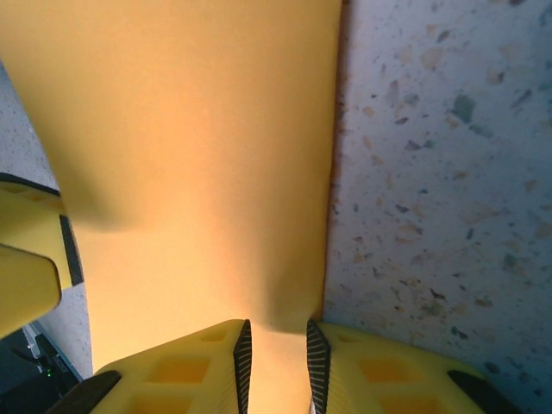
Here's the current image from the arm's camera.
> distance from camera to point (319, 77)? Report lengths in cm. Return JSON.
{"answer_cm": 6.5}
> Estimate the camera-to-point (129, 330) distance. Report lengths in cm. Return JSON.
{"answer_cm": 13.9}
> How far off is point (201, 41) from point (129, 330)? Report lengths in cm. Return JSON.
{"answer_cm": 11.7}
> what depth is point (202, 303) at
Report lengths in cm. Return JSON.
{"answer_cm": 10.8}
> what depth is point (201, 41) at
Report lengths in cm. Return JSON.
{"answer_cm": 7.6}
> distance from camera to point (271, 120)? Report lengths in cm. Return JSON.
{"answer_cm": 7.3}
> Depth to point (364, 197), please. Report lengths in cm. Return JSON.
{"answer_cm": 6.9}
